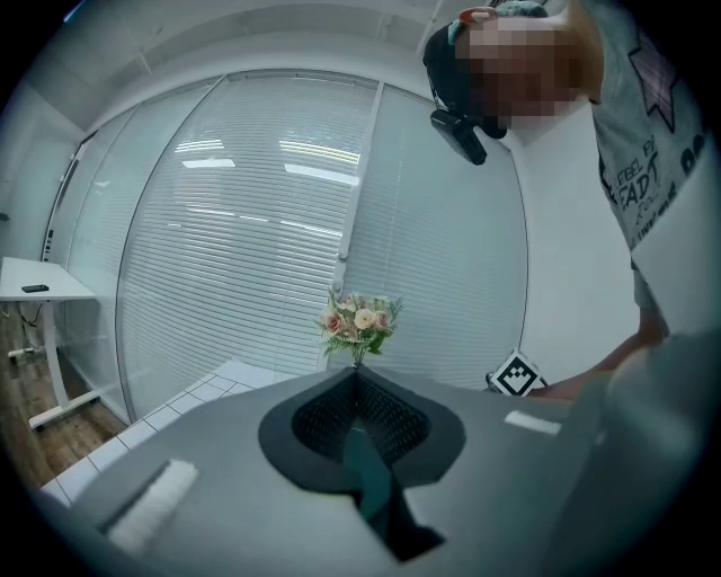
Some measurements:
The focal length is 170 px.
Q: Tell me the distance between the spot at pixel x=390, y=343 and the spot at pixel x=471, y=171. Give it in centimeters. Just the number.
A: 101.3
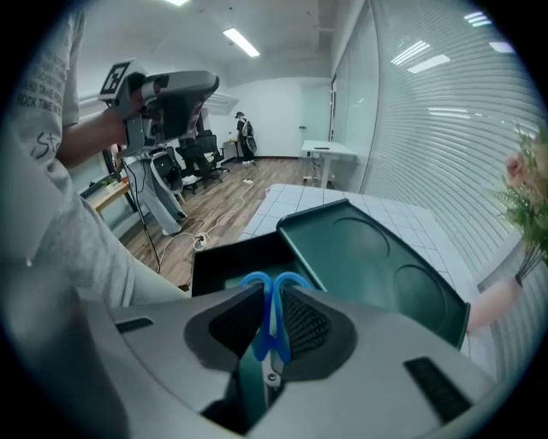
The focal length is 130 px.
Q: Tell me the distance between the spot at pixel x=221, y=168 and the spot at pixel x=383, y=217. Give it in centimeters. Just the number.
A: 359.8
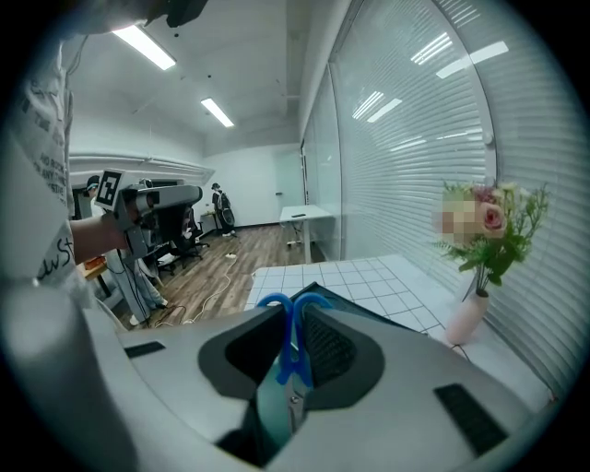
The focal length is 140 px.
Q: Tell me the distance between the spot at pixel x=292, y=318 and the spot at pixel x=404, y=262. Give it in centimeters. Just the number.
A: 60.0
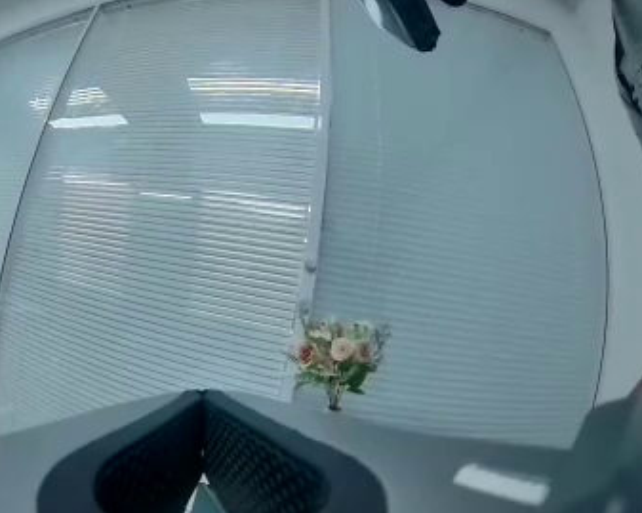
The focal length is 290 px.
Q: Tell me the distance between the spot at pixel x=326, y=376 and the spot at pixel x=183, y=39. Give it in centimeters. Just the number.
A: 125.2
